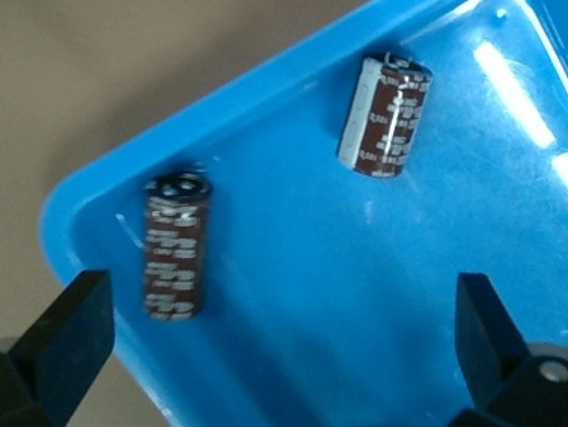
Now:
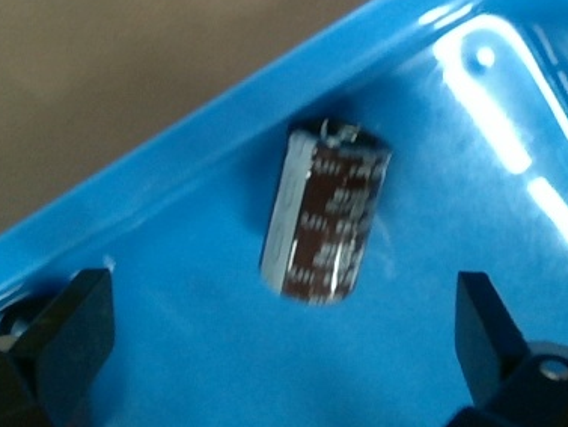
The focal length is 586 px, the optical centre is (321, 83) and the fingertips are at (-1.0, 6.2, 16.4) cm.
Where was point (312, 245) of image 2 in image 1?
[376, 135]
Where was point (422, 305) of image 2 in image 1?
[450, 195]
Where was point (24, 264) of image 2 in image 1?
[161, 152]
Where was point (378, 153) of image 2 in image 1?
[424, 75]
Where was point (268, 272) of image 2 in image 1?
[344, 154]
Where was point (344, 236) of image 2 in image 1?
[398, 130]
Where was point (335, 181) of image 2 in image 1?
[394, 92]
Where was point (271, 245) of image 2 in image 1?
[347, 135]
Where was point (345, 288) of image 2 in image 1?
[397, 167]
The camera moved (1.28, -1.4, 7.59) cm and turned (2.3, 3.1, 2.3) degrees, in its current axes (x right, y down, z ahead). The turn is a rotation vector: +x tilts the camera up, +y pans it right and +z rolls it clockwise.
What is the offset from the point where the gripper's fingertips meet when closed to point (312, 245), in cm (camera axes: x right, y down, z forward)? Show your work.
Match in image 1: (376, 135)
Lens distortion: small
Without the rotation = (376, 135) rotated by (-2.3, -3.1, -2.3) degrees = (347, 157)
Shift in y = 157 - 245 = -88 px
Pixels from centre = 157 - 83 = 74 px
Depth = (focal length × move down - pixels from centre × move ahead) / shift = (586 × (-1.4) - 74 × 7.59) / (-88) = (-820.4 - 561.66) / (-88) = -1382.06 / (-88) = 15.7 cm
Right of the camera = (x - centre x) × depth / focal length = (312 - 321) × 15.7 / 586 = -0.2 cm
Down from the camera = (y - centre y) × depth / focal length = (245 - 83) × 15.7 / 586 = 4.3 cm
Offset = (right, down, depth) - fingertips = (-0.2, 4.3, 15.7) - (-1.0, 6.2, 16.4) = (0.8, -1.9, -0.7) cm
Is that point where the fingertips would close? no
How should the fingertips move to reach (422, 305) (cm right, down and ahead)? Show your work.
Match in image 1: (450, 195)
Lens distortion: small
Without the rotation = (450, 195) rotated by (-2.3, -3.1, -2.3) degrees = (423, 214)
Shift in y = 214 - 305 = -91 px
Pixels from centre = 214 - 83 = 131 px
Depth = (focal length × move down - pixels from centre × move ahead) / shift = (586 × (-1.4) - 131 × 7.59) / (-91) = (-820.4 - 994.29) / (-91) = -1814.69 / (-91) = 19.9 cm
Right of the camera = (x - centre x) × depth / focal length = (422 - 321) × 19.9 / 586 = 3.4 cm
Down from the camera = (y - centre y) × depth / focal length = (305 - 83) × 19.9 / 586 = 7.5 cm
Offset = (right, down, depth) - fingertips = (3.4, 7.5, 19.9) - (-1.0, 6.2, 16.4) = (4.4, 1.3, 3.5) cm
Is that point where the fingertips would close? no
